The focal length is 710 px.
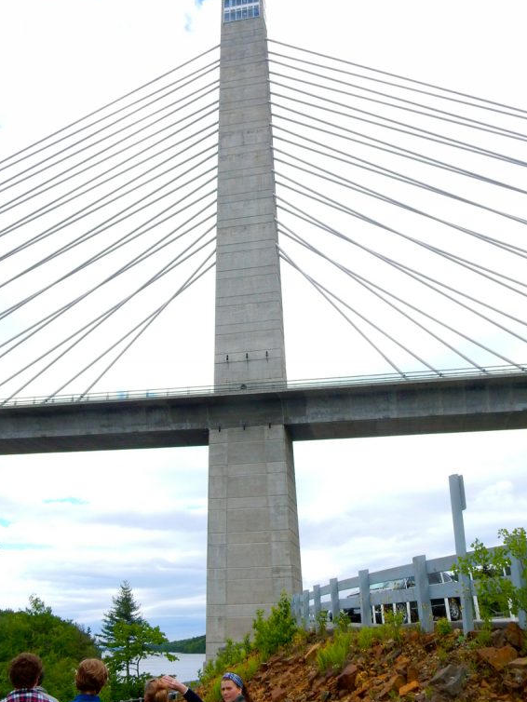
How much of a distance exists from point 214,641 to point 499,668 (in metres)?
23.6

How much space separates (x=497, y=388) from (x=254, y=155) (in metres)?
15.6

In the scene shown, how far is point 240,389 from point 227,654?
14.1 meters

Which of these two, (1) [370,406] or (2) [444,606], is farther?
(1) [370,406]

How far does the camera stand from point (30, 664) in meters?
5.07

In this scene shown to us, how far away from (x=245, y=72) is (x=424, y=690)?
113 ft

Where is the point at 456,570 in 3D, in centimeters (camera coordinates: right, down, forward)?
(227, 258, 839)

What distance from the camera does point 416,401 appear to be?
105 ft

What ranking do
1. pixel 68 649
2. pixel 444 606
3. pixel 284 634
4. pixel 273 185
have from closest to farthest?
pixel 444 606 → pixel 284 634 → pixel 273 185 → pixel 68 649

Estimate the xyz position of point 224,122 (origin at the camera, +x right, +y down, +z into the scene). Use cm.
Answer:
(-193, -1125, 3575)

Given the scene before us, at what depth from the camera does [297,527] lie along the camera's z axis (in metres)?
31.2

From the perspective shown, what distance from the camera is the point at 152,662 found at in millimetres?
54340

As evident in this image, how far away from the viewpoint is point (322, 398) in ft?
105

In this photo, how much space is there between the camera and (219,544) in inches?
1165

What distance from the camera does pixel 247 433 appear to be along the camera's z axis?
31627mm

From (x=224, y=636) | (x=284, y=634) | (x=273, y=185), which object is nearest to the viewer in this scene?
(x=284, y=634)

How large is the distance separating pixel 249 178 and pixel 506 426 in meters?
16.7

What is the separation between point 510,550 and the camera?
757 centimetres

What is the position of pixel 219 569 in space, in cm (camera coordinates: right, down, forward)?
(-183, 905, 2915)

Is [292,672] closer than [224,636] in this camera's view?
Yes

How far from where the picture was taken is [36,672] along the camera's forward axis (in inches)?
199

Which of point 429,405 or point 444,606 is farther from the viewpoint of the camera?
point 429,405

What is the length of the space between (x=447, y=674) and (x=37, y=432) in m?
28.9
